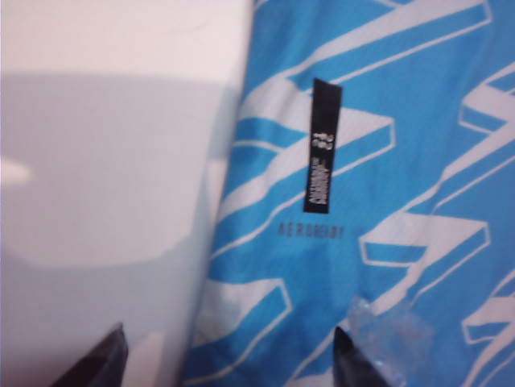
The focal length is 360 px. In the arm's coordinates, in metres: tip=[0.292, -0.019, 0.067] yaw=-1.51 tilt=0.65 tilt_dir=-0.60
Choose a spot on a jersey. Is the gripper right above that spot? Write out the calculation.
Jersey: at (378, 202)
Where the gripper would land: (195, 303)
Error right in the image ~ 0.079 m
Error up in the image ~ 0.035 m
Image right, in the arm's axes = (cos(yaw), sin(yaw)) = (cos(-1.51), sin(-1.51)) = (0.061, -0.998)
Image up, in the arm's axes = (-sin(yaw), cos(yaw)) = (0.998, 0.061)
Move = error right * image right + error up * image up = 0.079 * (0.061, -0.998) + 0.035 * (0.998, 0.061) = (0.040, -0.077) m
Goal = tip + move = (0.292, -0.019) + (0.040, -0.077) = (0.332, -0.096) m
Length of the move = sqrt(0.040**2 + (-0.077)**2) = 0.087 m
Lined up (within 0.02 m)? 0.087 >= 0.02, so no
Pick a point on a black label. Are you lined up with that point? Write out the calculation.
Black label: at (323, 145)
Where the gripper would land: (195, 303)
Error right in the image ~ 0.050 m
Error up in the image ~ 0.057 m
Image right, in the arm's axes = (cos(yaw), sin(yaw)) = (cos(-1.51), sin(-1.51)) = (0.061, -0.998)
Image up, in the arm's axes = (-sin(yaw), cos(yaw)) = (0.998, 0.061)
Move = error right * image right + error up * image up = 0.050 * (0.061, -0.998) + 0.057 * (0.998, 0.061) = (0.060, -0.046) m
Goal = tip + move = (0.292, -0.019) + (0.060, -0.046) = (0.352, -0.065) m
Length of the move = sqrt(0.060**2 + (-0.046)**2) = 0.076 m
Lined up (within 0.02 m)? 0.076 >= 0.02, so no
